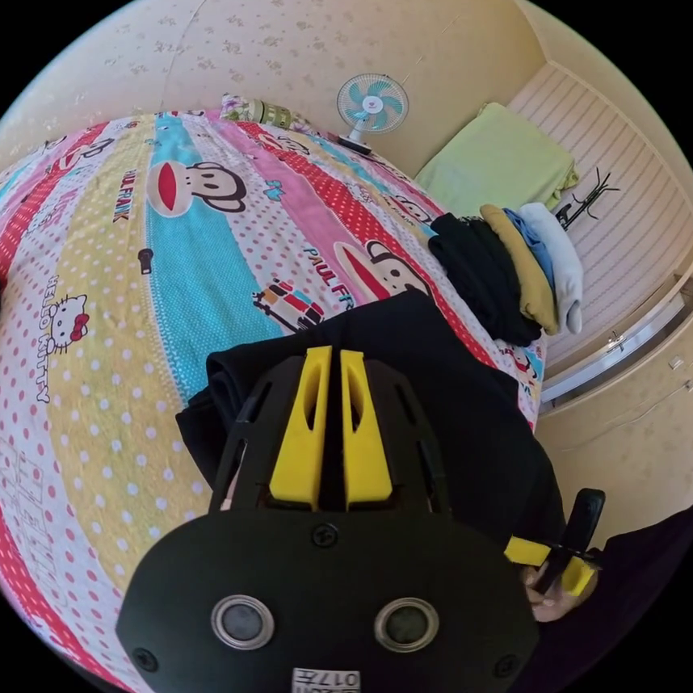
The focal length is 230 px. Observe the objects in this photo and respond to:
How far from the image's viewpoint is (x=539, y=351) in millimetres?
607

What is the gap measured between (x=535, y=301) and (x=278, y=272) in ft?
1.962

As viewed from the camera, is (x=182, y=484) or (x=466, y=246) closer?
(x=182, y=484)

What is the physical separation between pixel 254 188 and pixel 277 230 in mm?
150

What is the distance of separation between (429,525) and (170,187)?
0.493 meters

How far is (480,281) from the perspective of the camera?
19.61 inches

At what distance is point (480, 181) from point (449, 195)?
1.106 feet

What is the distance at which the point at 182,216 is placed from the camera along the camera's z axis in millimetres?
242

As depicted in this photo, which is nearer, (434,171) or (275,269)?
(275,269)

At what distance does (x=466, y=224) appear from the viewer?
586mm

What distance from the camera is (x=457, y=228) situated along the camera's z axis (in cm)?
56.9

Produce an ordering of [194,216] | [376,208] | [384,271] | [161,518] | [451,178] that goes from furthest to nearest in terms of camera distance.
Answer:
[451,178]
[376,208]
[384,271]
[194,216]
[161,518]

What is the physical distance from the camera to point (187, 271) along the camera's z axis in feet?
0.682

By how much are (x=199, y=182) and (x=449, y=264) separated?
58.6cm

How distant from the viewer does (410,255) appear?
19.14 inches

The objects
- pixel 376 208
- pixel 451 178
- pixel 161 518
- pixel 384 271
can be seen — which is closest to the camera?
pixel 161 518

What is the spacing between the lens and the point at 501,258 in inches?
19.69

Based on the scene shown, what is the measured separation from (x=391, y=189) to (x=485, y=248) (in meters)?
0.524

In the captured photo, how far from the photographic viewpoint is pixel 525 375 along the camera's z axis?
1.542 feet

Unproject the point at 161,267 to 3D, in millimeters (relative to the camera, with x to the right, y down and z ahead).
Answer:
(-204, -91, 193)

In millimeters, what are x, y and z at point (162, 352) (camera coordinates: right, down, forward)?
(-154, 3, 154)

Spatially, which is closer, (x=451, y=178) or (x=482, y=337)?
(x=482, y=337)

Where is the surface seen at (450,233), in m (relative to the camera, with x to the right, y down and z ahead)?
(0.296, -0.321, 0.570)
